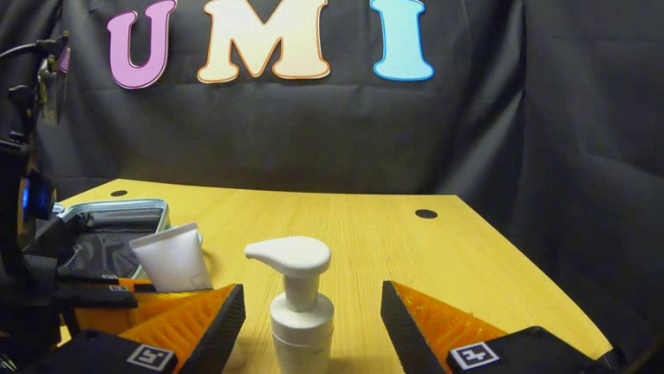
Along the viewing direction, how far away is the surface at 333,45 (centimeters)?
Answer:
67.0 centimeters
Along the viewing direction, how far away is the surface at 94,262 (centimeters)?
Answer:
31.9 centimeters
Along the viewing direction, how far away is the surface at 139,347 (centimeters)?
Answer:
6.5 centimeters
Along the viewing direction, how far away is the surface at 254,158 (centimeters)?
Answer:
75.8 centimeters
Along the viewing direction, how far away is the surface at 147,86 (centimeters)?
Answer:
65.3 centimeters
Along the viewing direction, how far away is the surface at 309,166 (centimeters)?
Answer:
77.0 centimeters
